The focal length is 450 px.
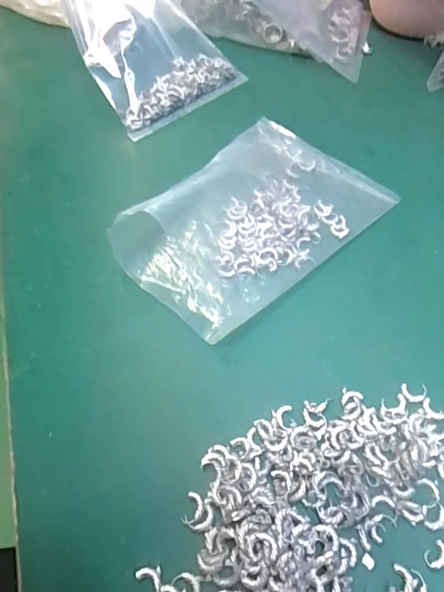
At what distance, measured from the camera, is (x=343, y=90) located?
0.43 metres

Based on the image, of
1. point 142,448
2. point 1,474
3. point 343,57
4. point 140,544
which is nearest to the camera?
point 140,544

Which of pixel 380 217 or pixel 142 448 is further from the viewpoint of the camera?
pixel 380 217

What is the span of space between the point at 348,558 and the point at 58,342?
0.706 feet

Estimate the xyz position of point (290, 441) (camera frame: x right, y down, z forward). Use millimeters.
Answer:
(39, 83, 259)

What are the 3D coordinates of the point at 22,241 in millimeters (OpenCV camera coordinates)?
(-156, -44, 354)

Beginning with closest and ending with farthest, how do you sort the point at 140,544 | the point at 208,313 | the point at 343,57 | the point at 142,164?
1. the point at 140,544
2. the point at 208,313
3. the point at 142,164
4. the point at 343,57

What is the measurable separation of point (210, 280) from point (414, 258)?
15.1 cm

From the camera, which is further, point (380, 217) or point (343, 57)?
point (343, 57)

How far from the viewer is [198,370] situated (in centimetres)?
28.8

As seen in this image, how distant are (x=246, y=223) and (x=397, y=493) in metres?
0.21

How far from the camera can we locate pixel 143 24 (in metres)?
0.43

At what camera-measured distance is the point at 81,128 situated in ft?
1.41

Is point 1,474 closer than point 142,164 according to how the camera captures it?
No

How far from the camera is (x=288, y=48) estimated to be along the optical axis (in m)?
0.47

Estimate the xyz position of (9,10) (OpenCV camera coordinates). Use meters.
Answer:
(-0.276, -0.372, 0.574)

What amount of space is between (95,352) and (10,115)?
302mm

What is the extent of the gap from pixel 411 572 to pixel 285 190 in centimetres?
26.6

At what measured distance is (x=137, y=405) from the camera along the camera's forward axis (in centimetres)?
28.0

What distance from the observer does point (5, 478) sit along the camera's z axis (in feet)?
3.27

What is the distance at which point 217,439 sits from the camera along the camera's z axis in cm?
26.5

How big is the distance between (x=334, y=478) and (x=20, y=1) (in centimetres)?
64.3

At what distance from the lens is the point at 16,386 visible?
0.29 meters
